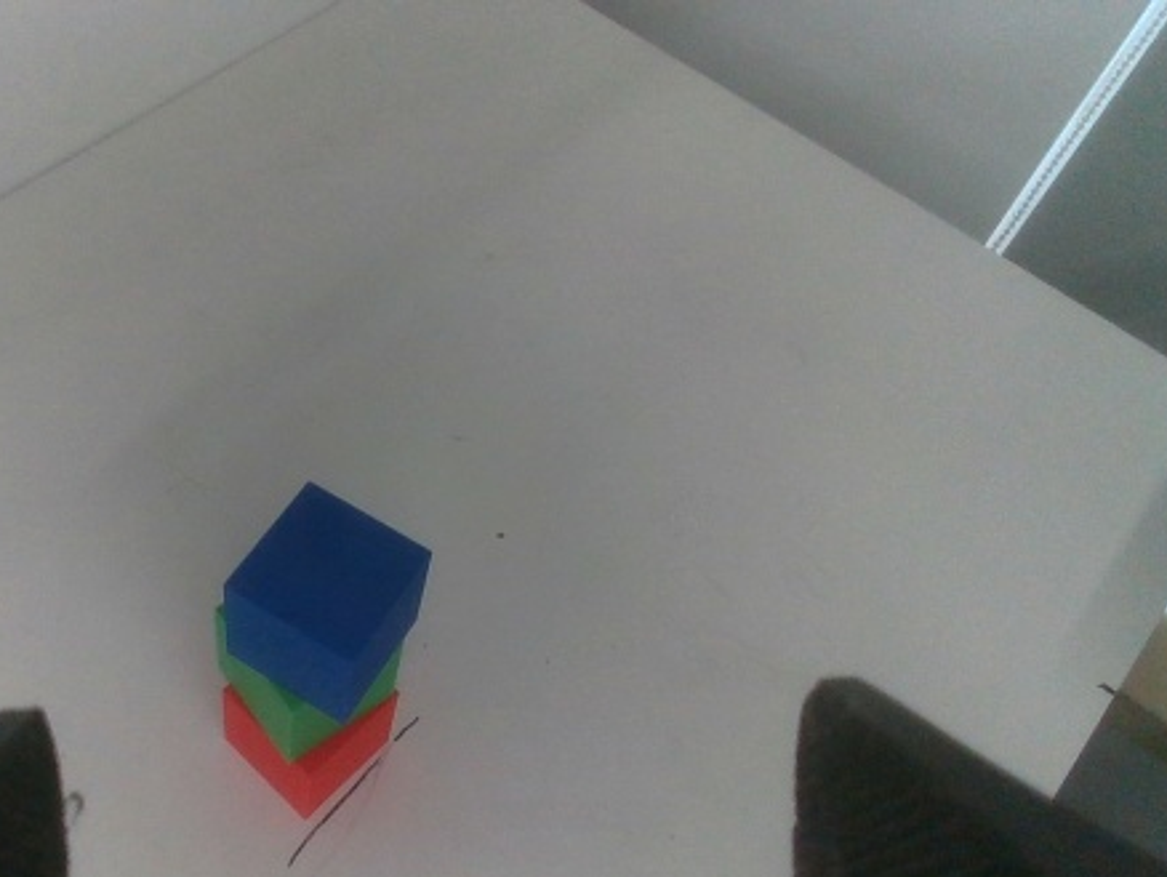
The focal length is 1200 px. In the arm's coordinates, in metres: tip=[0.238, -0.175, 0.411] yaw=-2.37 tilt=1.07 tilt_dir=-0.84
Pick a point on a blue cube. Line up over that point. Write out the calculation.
Blue cube: at (323, 587)
Where the gripper would land: below the picture
Gap right in the picture ≈ -0.016 m
Gap up in the picture ≈ 0.170 m
Picture right, in the arm's axes = (cos(yaw), sin(yaw)) = (cos(-2.37), sin(-2.37)) = (-0.717, -0.697)
Picture up, in the arm's axes = (-sin(yaw), cos(yaw)) = (0.697, -0.717)
Move = gap right × picture right + gap up × picture up = -0.016 × (-0.717, -0.697) + 0.170 × (0.697, -0.717) = (0.130, -0.111) m
Goal = tip + move = (0.238, -0.175) + (0.130, -0.111) = (0.368, -0.286) m
Distance to move = √(0.130² + (-0.111)²) = 0.171 m
Already lined up (within 0.02 m)? 0.171 ≥ 0.02, so no
